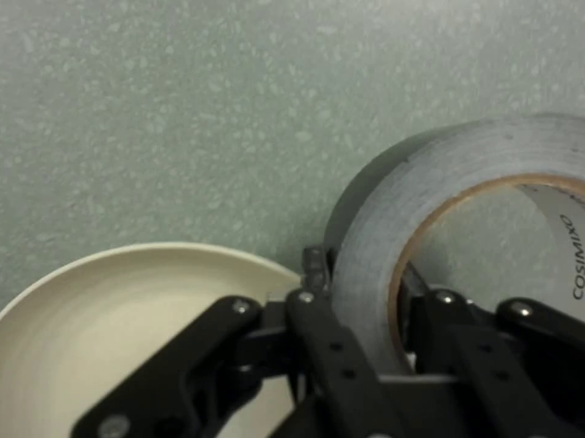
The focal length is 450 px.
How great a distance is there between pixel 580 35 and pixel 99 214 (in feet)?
0.942

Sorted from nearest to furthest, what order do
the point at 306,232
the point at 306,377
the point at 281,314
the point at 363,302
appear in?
1. the point at 306,377
2. the point at 281,314
3. the point at 363,302
4. the point at 306,232

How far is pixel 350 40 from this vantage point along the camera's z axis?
246 millimetres

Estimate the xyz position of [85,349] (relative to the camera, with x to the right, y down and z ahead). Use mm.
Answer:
(-124, 78, 261)

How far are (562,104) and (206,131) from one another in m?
0.202

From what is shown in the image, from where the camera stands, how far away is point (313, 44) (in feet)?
0.805

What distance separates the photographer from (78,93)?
242 mm

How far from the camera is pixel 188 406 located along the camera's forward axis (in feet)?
0.294

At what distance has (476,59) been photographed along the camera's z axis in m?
0.252

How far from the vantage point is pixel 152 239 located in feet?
0.856

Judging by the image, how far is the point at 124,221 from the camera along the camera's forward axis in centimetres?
25.8

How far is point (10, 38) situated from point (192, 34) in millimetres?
98

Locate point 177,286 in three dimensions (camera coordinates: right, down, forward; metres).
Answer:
(-0.067, 0.039, 0.256)

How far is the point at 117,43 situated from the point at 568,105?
0.253 metres

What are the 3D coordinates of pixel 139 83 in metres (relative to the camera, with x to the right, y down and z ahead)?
(-0.085, -0.075, 0.243)

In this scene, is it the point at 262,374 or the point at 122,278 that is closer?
the point at 262,374

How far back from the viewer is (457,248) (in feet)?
0.905

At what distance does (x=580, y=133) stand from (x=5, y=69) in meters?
0.267

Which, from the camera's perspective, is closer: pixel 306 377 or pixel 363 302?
pixel 306 377

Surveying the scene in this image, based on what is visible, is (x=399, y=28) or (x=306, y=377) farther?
(x=399, y=28)

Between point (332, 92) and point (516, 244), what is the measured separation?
144 mm

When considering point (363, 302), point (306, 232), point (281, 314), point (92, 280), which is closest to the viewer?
point (281, 314)

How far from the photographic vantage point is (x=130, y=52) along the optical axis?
239mm
